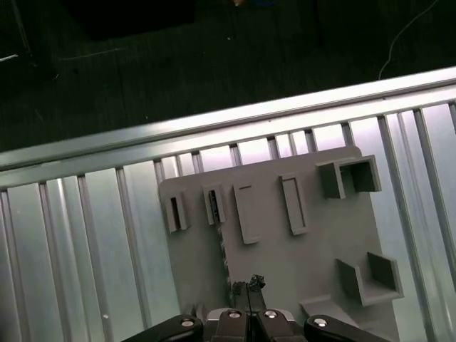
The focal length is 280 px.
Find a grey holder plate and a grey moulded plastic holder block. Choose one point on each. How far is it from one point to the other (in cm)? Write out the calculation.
Grey holder plate: at (296, 226), depth ≈ 27.0 cm
Grey moulded plastic holder block: at (355, 174), depth ≈ 27.6 cm
Offset in the image plane ≈ 7.7 cm
Depth offset = 27.6 − 27.0 = 0.6 cm
Distance = √(offset in the image plane² + depth offset²) = √(7.7² + 0.6²) = 7.7 cm
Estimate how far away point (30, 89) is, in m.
1.096
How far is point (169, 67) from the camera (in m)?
1.108
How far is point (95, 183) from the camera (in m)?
0.284
